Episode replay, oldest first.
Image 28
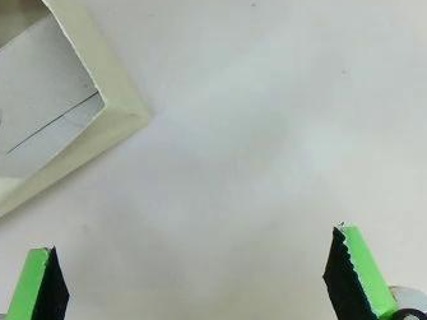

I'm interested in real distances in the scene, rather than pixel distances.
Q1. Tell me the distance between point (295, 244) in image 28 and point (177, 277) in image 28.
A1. 0.063 metres.

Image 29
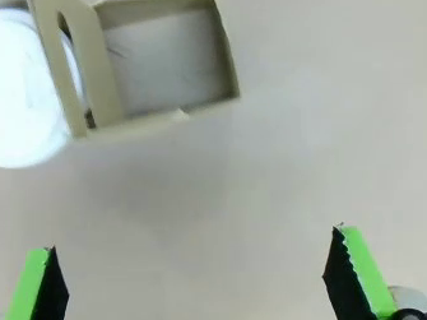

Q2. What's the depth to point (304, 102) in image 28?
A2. 0.234 metres.

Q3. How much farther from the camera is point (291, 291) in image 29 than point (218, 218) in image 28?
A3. 0.199 metres.

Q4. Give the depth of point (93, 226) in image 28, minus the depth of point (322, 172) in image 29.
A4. -0.182 metres.

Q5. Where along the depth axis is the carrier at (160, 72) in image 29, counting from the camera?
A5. 0.407 metres.

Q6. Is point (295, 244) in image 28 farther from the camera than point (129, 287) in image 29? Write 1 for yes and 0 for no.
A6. 0

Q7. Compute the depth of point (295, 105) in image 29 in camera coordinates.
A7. 0.414 metres.

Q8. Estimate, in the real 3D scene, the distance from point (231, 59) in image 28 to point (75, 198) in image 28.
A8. 0.111 metres.

